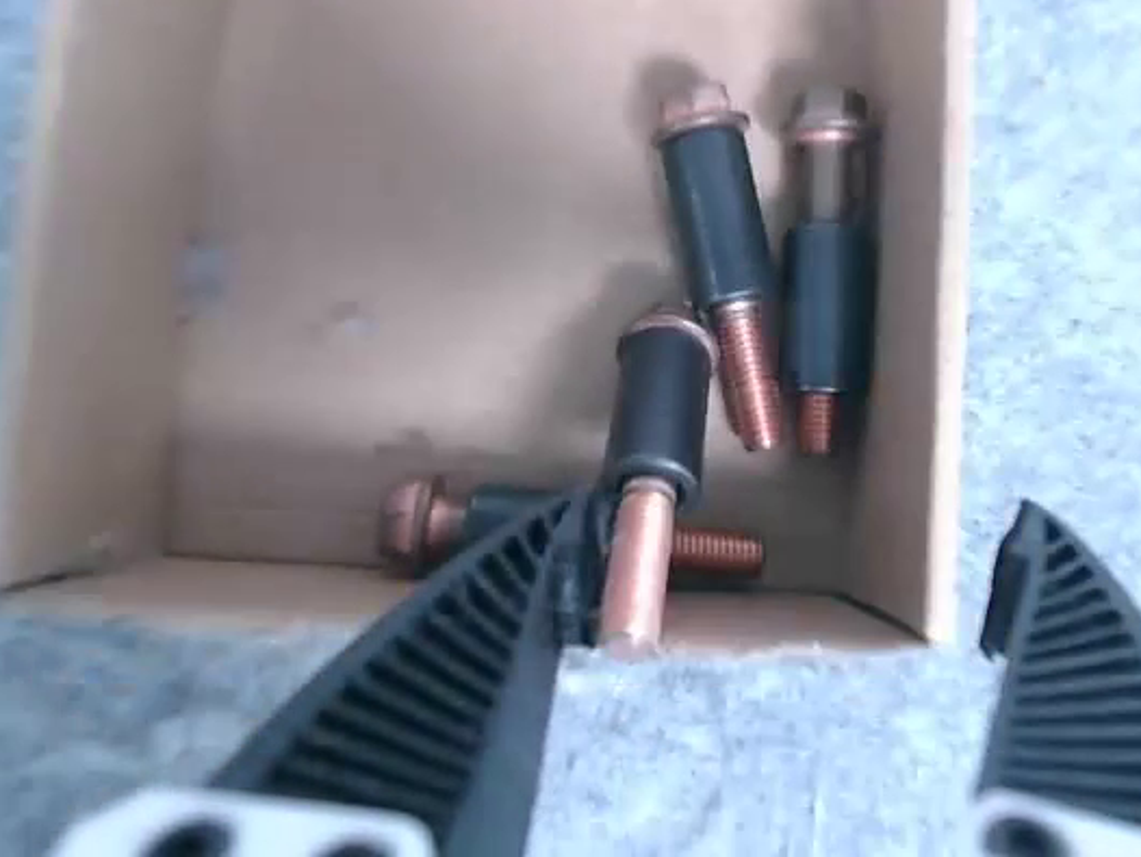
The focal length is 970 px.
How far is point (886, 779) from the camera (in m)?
0.203
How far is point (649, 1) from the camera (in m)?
0.218
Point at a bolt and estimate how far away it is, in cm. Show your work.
Position in the image: (712, 194)
Endpoints: (693, 86), (756, 449)
Apparent size = √((756 − 693)² + (449 − 86)²) = 368 px
Real size ≈ 7.6 cm
Depth = focal length × real size / apparent size = 970 × 7.6 / 368 = 20.0 cm
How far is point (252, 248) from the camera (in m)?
0.207
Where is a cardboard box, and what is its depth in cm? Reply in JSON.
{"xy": [341, 237], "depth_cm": 20.9}
